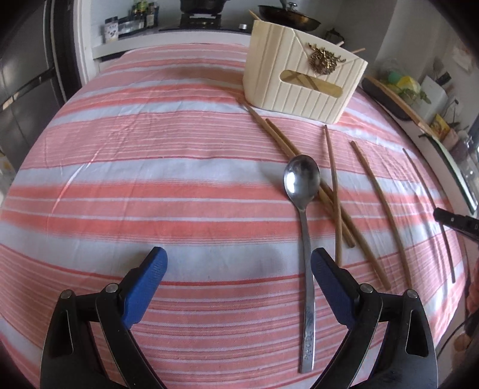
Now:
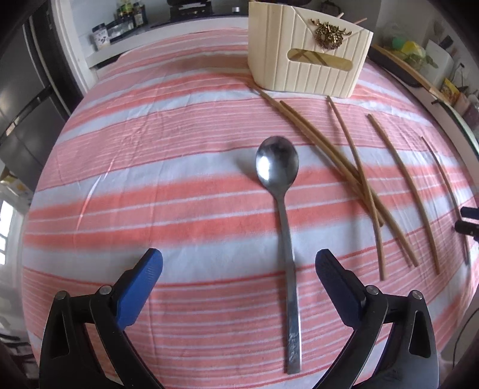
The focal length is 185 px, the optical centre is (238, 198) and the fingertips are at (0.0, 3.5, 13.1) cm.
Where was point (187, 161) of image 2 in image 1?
[167, 163]
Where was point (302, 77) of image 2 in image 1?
[291, 99]
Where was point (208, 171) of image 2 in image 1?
[185, 175]
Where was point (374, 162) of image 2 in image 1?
[351, 186]
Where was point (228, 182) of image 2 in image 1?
[202, 188]
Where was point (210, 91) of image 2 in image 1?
[200, 101]
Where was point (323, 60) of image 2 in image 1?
[314, 84]
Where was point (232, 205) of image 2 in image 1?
[206, 210]
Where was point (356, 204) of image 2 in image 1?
[327, 224]
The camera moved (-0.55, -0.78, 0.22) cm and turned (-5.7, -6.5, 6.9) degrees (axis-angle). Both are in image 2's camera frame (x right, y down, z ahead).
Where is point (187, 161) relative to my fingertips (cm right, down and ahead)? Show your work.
Match in image 1: (167, 163)
Lens distortion: small
Without the rotation = (167, 163) rotated by (5.7, 6.5, -6.9) degrees = (184, 153)
Shift in y = 153 - 161 = -8 px, too small to triangulate
Depth by eye: about 15.8 cm
Right of the camera = (x - centre x) * depth / focal length = (187 - 238) * 15.8 / 185 = -4.4 cm
Down from the camera = (y - centre y) * depth / focal length = (161 - 198) * 15.8 / 185 = -3.2 cm
From the fingertips = (right, down, depth) - fingertips = (-4.4, -3.2, 15.8) - (0.0, 3.5, 13.1) = (-4.4, -6.7, 2.7) cm
Between the fingers? no
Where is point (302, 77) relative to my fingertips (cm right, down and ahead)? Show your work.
Match in image 1: (291, 99)
Lens distortion: too large to triangulate
Depth by eye: about 19.6 cm
Right of the camera: about 8.5 cm
Down from the camera: about -15.9 cm
From the fingertips = (right, down, depth) - fingertips = (8.5, -15.9, 19.6) - (0.0, 3.5, 13.1) = (8.5, -19.4, 6.5) cm
Between the fingers? no
